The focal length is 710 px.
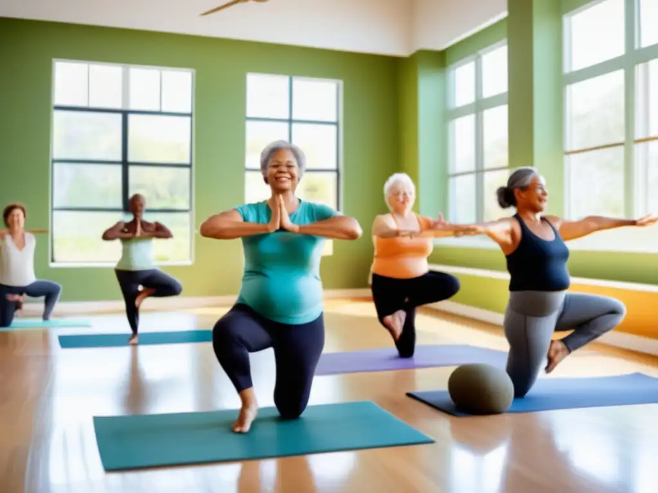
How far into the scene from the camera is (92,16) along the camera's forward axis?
7.89 meters

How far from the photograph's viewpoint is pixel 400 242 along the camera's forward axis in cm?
457

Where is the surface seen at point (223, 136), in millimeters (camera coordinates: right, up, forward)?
(-1281, 1344, 8680)

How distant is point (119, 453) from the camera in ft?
8.55

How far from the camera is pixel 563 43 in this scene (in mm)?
6684

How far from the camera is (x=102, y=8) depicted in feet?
25.9

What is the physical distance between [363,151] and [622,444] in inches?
275

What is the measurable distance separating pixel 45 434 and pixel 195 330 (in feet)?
11.1

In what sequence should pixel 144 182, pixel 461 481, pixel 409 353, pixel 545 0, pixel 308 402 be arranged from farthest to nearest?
pixel 144 182 > pixel 545 0 > pixel 409 353 > pixel 308 402 > pixel 461 481

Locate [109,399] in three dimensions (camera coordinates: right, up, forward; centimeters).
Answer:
(-111, -77, 360)

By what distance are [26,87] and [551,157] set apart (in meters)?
5.68

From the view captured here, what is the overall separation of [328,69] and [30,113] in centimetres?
365

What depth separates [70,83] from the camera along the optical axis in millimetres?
8195

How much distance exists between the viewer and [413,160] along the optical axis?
9.08 m

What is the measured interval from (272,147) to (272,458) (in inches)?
51.2

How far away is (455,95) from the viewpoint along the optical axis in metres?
8.78

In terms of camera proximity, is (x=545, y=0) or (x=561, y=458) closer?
(x=561, y=458)

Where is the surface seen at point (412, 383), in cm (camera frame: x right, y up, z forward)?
(46, -76, 396)

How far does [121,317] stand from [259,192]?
101 inches

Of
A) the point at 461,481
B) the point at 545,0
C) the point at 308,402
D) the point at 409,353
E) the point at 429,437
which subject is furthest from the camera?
the point at 545,0

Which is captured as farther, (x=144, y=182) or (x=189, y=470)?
(x=144, y=182)

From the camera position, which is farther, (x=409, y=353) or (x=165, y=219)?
(x=165, y=219)

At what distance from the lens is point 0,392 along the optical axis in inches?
147
